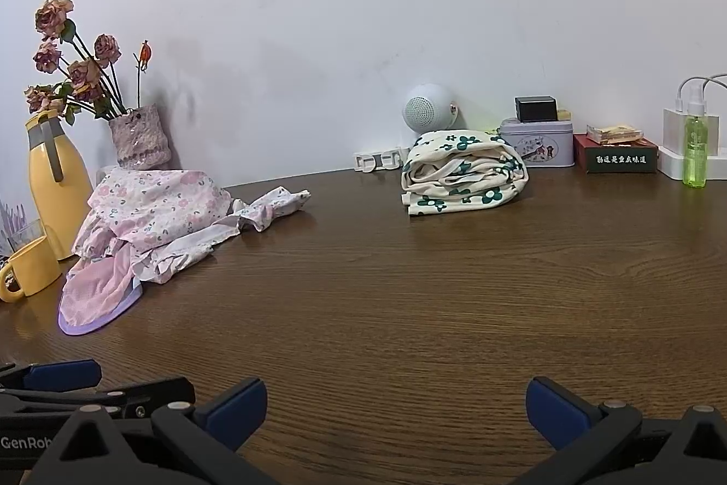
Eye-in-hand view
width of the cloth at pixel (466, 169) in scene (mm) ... 134
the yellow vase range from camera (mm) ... 571
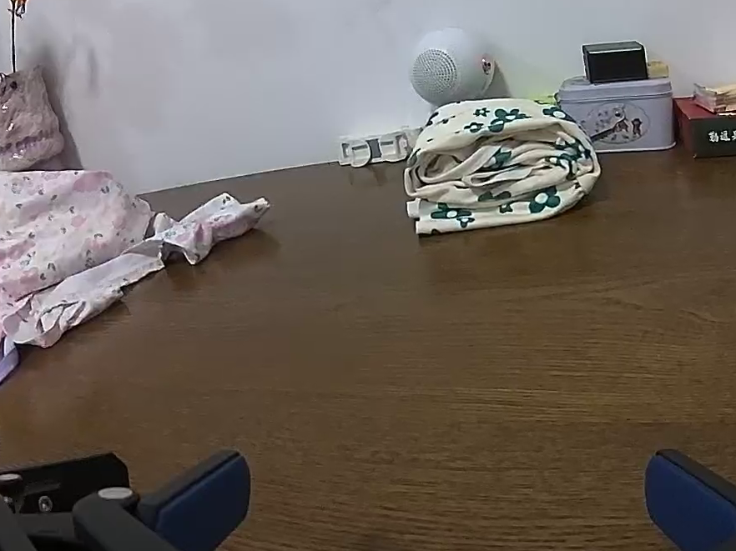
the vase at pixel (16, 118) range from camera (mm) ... 724
